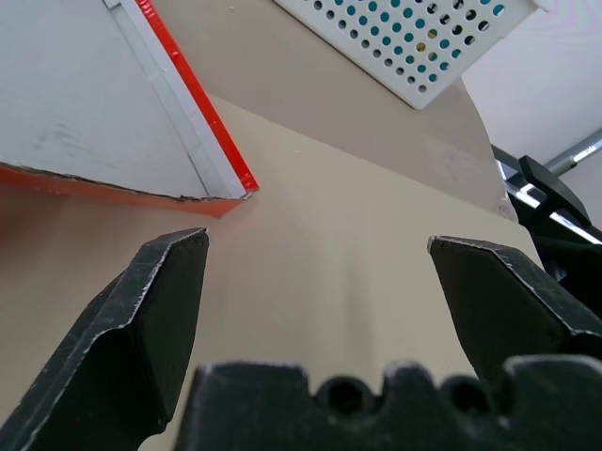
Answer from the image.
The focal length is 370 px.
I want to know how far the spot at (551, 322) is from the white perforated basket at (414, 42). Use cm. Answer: 31.9
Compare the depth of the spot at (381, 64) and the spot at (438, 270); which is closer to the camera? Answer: spot at (438, 270)
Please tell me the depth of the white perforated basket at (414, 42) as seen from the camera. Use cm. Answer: 32.0
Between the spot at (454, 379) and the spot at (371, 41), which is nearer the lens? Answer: spot at (454, 379)
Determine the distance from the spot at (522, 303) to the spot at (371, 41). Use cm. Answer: 31.1
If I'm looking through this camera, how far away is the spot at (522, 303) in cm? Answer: 6.7
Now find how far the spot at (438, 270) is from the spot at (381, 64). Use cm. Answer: 28.5
